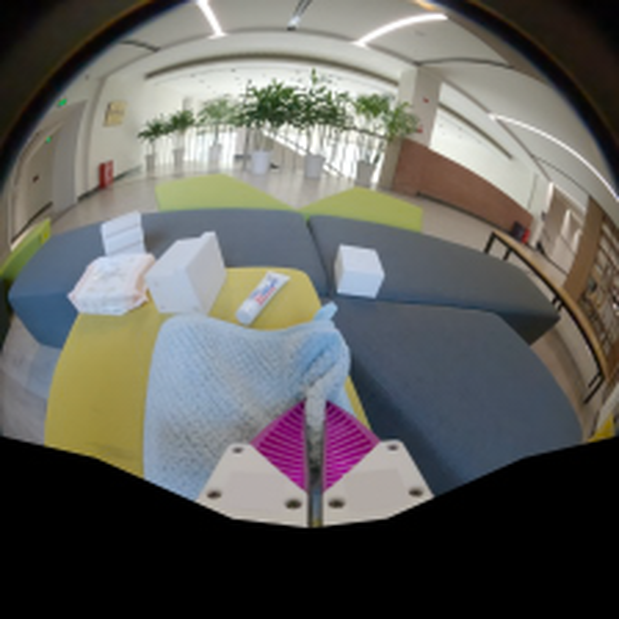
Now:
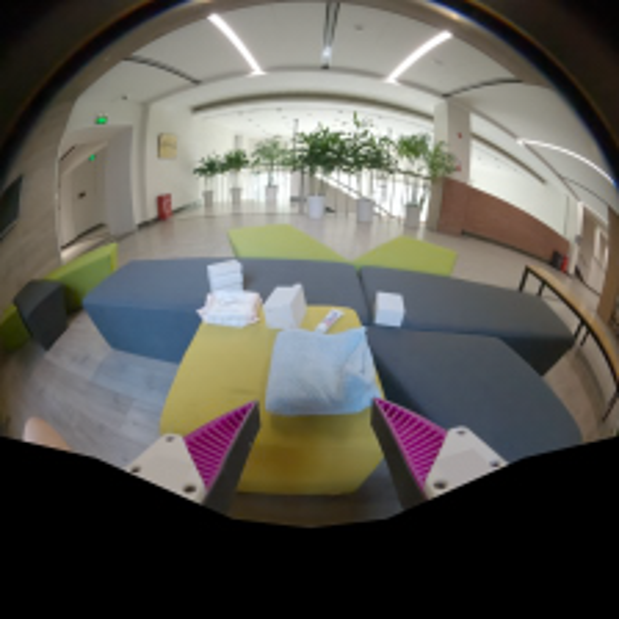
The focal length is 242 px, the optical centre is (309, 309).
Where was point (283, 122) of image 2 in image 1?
[236, 83]
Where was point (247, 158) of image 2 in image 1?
[193, 118]
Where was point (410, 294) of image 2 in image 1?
[384, 251]
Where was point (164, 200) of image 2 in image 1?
[106, 167]
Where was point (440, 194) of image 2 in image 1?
[397, 154]
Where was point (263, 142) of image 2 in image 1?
[212, 101]
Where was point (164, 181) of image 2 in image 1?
[107, 148]
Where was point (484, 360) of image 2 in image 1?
[491, 347]
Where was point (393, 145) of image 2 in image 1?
[351, 102]
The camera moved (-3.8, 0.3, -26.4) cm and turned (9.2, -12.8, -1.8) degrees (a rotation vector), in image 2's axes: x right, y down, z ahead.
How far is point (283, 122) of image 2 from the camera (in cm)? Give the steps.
Match in image 1: (236, 83)
Lens distortion: too large to triangulate
Depth ≈ 505.8 cm
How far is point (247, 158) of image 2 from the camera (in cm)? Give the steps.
Match in image 1: (193, 118)
Lens distortion: too large to triangulate
Depth ≈ 544.1 cm
